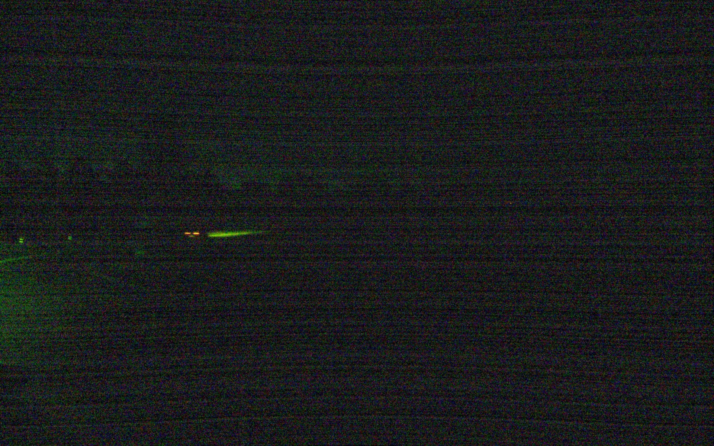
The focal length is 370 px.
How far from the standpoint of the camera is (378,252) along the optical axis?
22.9 metres

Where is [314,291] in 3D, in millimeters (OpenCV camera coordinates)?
(-963, 1333, 8264)

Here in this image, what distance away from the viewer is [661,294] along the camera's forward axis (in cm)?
880

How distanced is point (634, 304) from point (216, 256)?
19.0m

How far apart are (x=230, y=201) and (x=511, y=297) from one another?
78289 mm

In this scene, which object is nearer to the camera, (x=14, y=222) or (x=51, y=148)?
(x=51, y=148)

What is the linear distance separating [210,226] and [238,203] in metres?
11.0

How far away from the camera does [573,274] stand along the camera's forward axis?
11549mm

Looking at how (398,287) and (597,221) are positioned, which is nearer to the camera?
(398,287)

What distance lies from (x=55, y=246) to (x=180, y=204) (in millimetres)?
35038

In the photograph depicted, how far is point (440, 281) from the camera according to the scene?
10986 mm

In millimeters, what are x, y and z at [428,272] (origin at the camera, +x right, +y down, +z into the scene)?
(2674, 1530, 13754)

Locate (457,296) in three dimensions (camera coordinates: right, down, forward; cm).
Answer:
(216, 138, 787)

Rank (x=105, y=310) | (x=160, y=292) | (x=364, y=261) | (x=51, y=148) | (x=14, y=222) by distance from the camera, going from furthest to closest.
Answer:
(x=14, y=222), (x=51, y=148), (x=364, y=261), (x=160, y=292), (x=105, y=310)

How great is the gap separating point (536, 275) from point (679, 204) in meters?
52.7

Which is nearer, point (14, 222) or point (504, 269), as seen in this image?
point (504, 269)

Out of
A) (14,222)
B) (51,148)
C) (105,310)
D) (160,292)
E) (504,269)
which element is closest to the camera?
(105,310)

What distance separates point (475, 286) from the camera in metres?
10.2

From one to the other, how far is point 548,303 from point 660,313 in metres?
1.75

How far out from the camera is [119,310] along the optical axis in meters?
7.21

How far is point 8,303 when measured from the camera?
7.96m

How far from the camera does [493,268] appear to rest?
13.7 m

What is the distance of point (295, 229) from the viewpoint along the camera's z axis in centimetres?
7597
